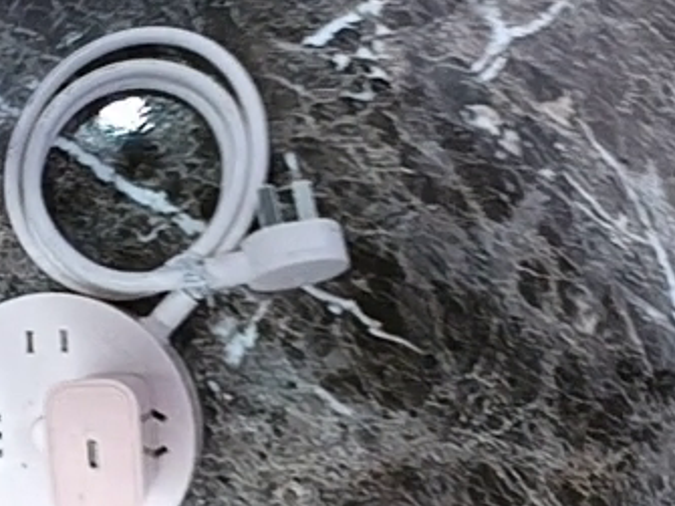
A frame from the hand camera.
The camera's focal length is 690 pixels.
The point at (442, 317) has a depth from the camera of twenty-seven centimetres.
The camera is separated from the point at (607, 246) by twenty-eight centimetres.
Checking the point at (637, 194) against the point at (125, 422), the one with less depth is the point at (125, 422).
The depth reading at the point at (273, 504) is twenty-five centimetres.
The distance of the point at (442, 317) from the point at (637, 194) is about eleven centimetres.
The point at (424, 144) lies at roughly twenty-eight centimetres from the camera.
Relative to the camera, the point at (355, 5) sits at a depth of twenty-eight centimetres.
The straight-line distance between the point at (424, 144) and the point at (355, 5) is seven centimetres.
